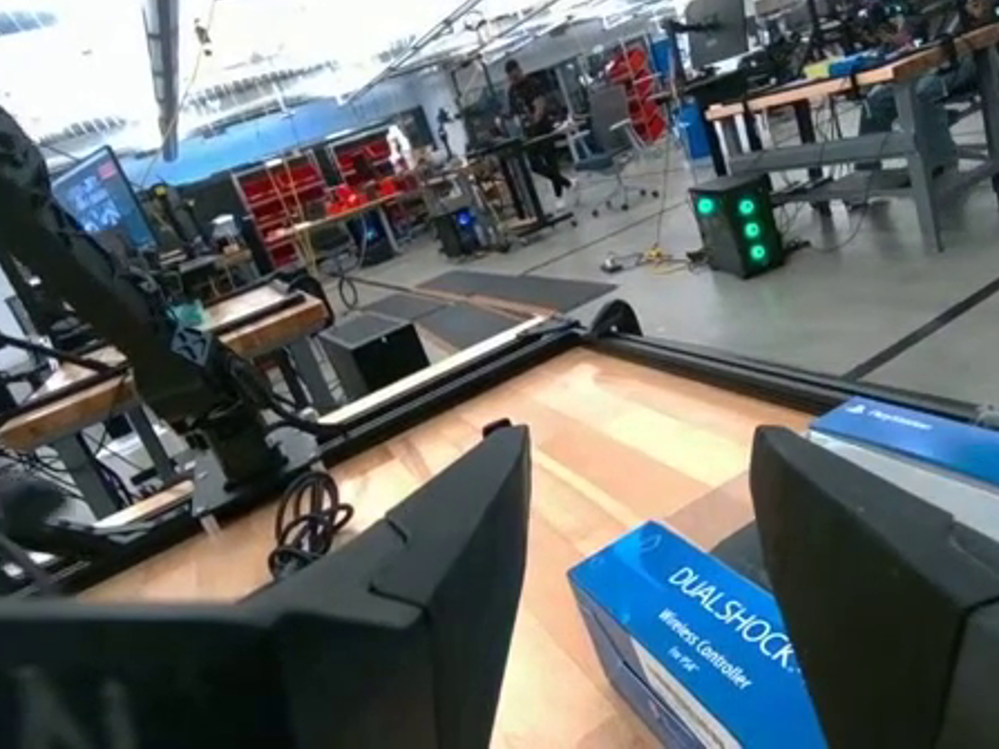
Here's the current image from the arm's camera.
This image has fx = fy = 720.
1. Vertically, in the gripper's view, how far is the blue controller box at pixel <758, 638> from the jaws' center line? A rough figure will do.
down 129 mm
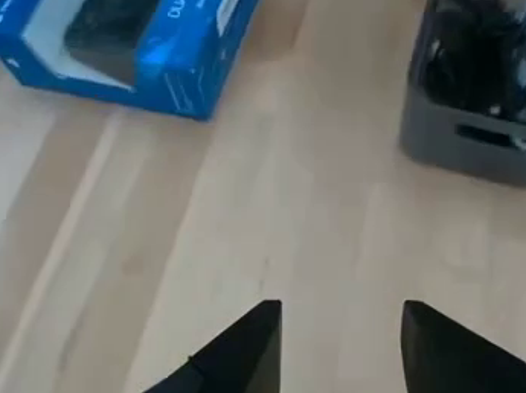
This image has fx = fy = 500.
2. Vertically, in the gripper's view, how far is the tray at pixel <490, 128> from the jaws' center line? A rough figure will do.
up 14 mm
